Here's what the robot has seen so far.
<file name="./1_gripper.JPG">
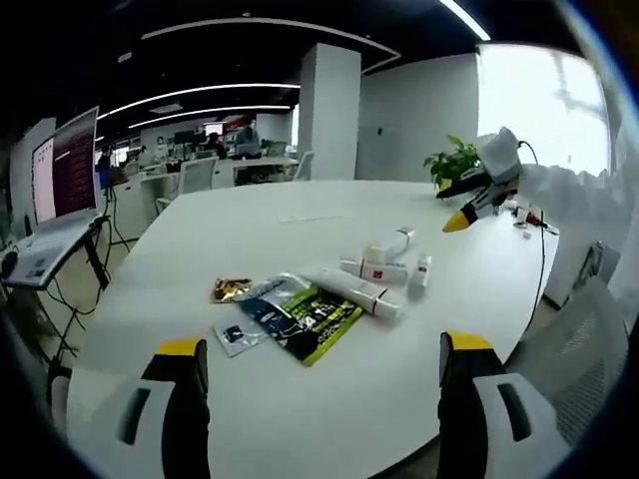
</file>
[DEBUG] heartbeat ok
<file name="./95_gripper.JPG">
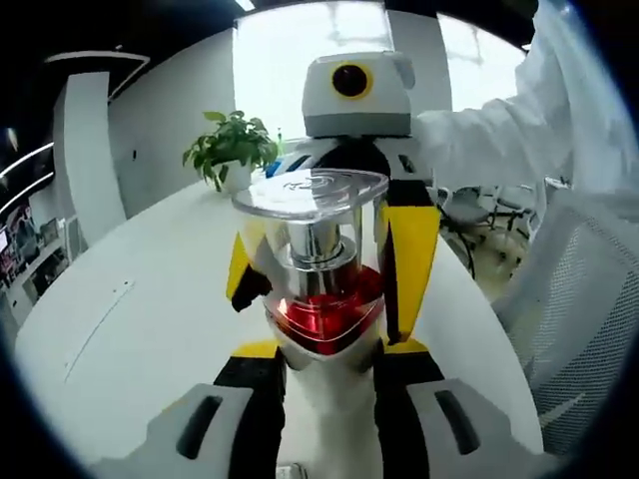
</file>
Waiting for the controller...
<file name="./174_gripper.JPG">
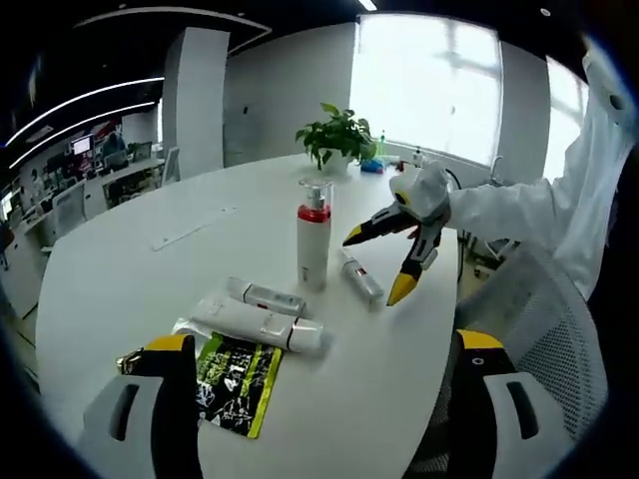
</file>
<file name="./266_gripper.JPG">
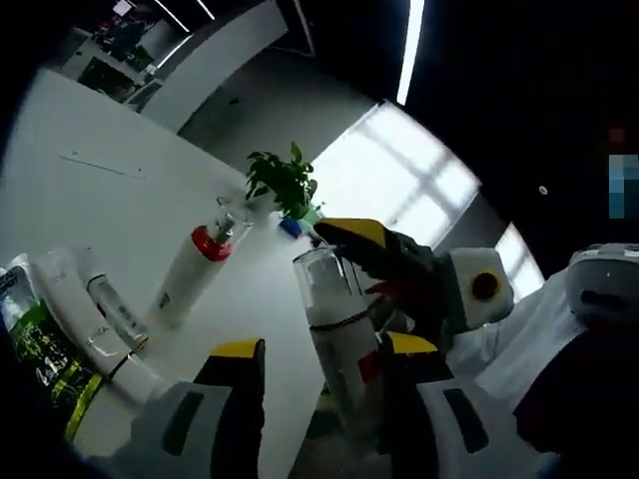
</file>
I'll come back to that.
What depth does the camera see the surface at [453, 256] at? 6.3 inches
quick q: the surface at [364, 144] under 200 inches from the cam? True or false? True
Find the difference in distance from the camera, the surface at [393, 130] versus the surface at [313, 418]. 86.7 inches
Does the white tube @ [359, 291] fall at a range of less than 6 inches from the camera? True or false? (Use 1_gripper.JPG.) False
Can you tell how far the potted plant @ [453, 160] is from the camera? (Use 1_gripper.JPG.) 32.8 inches
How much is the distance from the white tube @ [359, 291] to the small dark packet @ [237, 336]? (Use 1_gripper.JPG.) 7.1 inches
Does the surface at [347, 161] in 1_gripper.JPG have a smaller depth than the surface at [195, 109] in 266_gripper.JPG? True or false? False
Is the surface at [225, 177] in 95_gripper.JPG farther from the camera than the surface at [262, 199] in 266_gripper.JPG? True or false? False
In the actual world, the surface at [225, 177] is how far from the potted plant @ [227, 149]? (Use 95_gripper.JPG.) 4.9 inches
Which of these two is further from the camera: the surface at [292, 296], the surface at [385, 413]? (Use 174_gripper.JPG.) The surface at [292, 296]
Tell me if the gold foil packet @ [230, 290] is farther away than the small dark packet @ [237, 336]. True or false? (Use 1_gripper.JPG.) True
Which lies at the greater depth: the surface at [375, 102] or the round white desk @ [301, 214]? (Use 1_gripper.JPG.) The surface at [375, 102]
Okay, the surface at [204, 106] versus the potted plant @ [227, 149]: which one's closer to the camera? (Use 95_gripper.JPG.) The potted plant @ [227, 149]
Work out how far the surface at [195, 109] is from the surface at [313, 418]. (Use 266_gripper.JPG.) 130.7 inches
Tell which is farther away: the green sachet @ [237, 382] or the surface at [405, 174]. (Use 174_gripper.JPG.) The surface at [405, 174]
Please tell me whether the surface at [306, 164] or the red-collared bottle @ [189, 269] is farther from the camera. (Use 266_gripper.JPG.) The surface at [306, 164]
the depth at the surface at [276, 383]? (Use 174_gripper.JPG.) 7.5 inches
